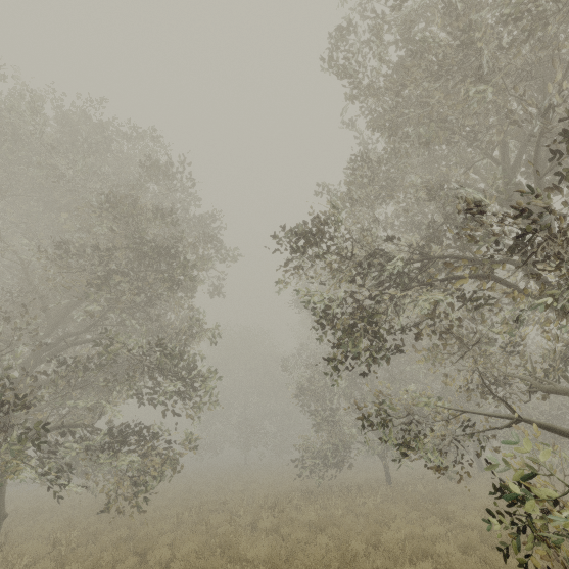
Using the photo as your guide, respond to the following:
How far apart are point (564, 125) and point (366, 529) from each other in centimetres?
1211

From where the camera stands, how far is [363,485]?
18.1 meters

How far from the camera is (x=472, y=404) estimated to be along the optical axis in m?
17.1

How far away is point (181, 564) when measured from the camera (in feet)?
26.7

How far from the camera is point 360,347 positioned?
5.98m

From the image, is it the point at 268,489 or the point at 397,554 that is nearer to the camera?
the point at 397,554

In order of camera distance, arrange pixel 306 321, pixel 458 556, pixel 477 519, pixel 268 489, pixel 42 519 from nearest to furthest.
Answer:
pixel 458 556
pixel 477 519
pixel 42 519
pixel 268 489
pixel 306 321

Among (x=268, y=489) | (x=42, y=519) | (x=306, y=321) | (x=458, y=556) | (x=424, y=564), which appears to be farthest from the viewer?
(x=306, y=321)

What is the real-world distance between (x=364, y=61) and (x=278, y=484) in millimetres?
24035

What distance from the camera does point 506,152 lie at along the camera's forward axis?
275 inches

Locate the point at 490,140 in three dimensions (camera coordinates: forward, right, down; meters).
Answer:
(6.50, 4.24, -2.97)

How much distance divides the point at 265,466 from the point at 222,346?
50.0 feet

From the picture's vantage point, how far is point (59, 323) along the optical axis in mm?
12156

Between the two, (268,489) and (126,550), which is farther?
(268,489)

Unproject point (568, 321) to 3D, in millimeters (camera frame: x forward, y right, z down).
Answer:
(3011, 2661, 338)

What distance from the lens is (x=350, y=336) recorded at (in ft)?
20.9

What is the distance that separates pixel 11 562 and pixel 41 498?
16.4 metres

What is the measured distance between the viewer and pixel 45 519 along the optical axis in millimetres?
15572

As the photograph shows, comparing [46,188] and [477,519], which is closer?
[477,519]

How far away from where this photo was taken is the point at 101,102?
12835mm

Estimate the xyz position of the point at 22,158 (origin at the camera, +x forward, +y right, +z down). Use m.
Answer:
(11.77, -9.35, -4.53)

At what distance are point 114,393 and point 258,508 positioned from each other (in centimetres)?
795

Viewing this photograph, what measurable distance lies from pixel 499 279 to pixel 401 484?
15.2 m
